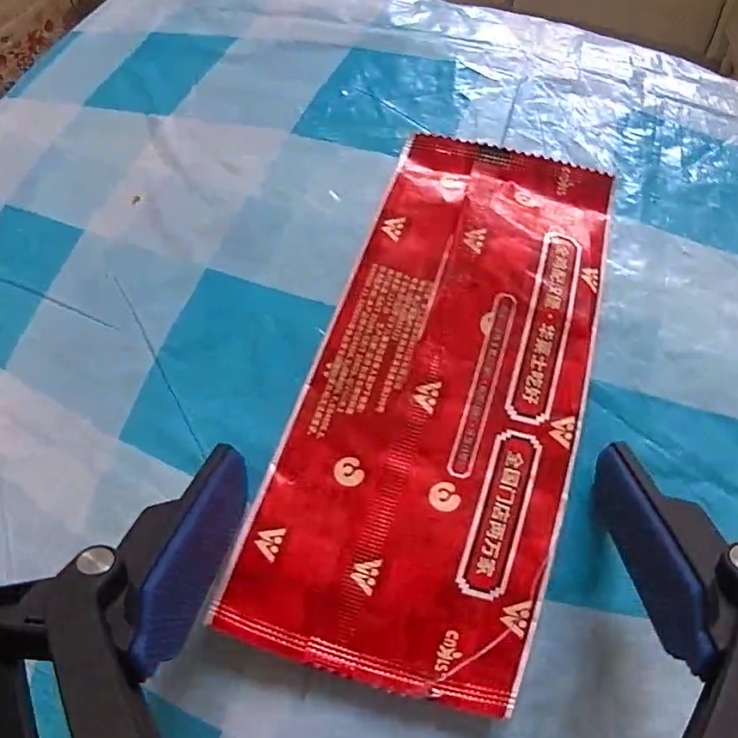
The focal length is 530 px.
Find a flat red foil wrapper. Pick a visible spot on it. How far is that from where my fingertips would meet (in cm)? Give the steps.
Where the fingertips would meet: pixel (427, 463), depth ≈ 12.9 cm
Flat red foil wrapper: pixel (438, 421), depth ≈ 12.2 cm
Ahead = object depth − fingertip depth = 12.2 − 12.9 = -0.7 cm
Right of the fingertips ≈ 0.3 cm
Down from the fingertips ≈ -1.2 cm
Straight-line distance = √(ahead² + right² + down²) = √((-0.7)² + 0.3² + (-1.2)²) = 1.4 cm
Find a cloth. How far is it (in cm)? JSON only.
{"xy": [78, 326], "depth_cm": 13.5}
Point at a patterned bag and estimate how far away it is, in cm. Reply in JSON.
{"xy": [9, 34], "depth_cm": 63.7}
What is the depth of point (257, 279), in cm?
14.2
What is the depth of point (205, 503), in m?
0.091
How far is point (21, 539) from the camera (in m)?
0.103
